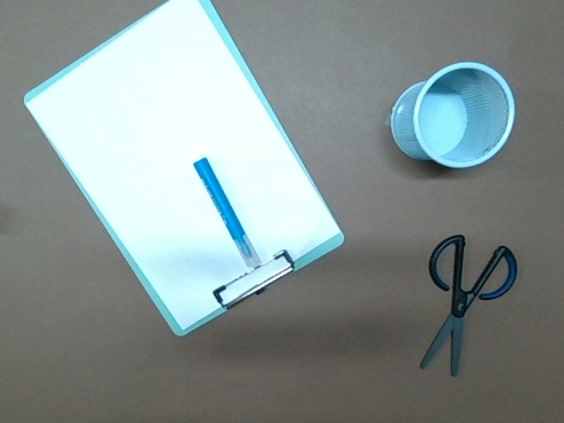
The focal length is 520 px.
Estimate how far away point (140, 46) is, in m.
0.533
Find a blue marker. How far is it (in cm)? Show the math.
Pixel: (203, 166)
Endpoints: (199, 161), (255, 267)
Apparent size = sqrt((255 - 199)^2 + (267 - 161)^2) = 120 px
True size: about 13.0 cm
Distance from the camera = focal length * true size / apparent size = 520 * 13.0 / 120 = 56.3 cm
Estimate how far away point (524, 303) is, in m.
0.585
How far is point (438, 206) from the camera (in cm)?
56.5
